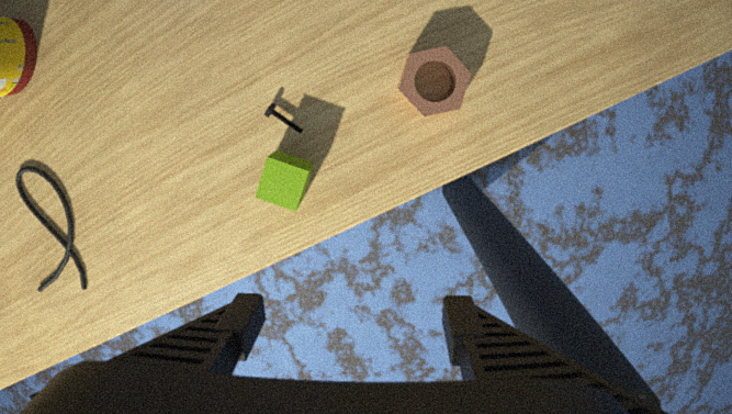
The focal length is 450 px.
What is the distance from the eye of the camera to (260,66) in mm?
277

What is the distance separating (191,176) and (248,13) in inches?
4.56

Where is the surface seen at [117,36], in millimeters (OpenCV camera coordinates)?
(-174, -119, 271)

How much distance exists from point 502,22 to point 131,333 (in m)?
1.53

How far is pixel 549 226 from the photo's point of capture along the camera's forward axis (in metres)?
1.24

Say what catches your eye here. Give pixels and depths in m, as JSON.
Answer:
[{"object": "bolt", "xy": [281, 118], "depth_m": 0.279}, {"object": "block", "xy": [284, 180], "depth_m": 0.270}, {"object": "nut", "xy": [455, 81], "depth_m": 0.257}]

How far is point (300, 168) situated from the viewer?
26.7 centimetres

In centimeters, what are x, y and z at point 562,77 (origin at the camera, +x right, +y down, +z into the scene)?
(13.0, -8.6, 27.3)

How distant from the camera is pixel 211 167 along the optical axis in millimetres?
296

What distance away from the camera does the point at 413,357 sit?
1370 millimetres

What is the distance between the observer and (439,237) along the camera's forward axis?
1.26m

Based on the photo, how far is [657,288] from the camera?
1.29 m

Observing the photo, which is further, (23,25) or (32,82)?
(32,82)

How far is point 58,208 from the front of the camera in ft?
1.00

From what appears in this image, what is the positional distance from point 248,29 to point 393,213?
992 millimetres

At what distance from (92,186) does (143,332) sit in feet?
4.21
